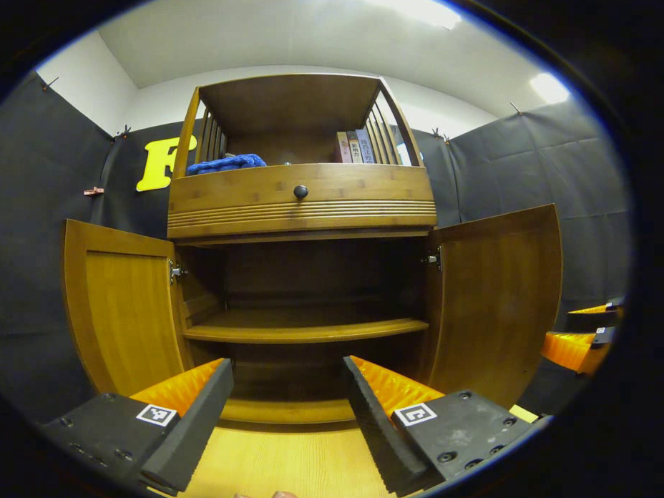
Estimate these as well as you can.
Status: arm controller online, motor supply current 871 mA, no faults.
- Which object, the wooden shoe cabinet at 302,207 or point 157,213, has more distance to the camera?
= point 157,213
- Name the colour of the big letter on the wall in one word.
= Yellow
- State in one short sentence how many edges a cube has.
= A cube has twelve edges.
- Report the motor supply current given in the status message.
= 871 mA
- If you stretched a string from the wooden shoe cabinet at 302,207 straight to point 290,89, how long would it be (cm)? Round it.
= 52
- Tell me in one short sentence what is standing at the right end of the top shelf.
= It is a small row of books.
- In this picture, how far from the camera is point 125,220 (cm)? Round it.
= 69
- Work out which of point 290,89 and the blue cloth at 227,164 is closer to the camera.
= blue cloth at 227,164
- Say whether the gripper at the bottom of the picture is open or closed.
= It is open.
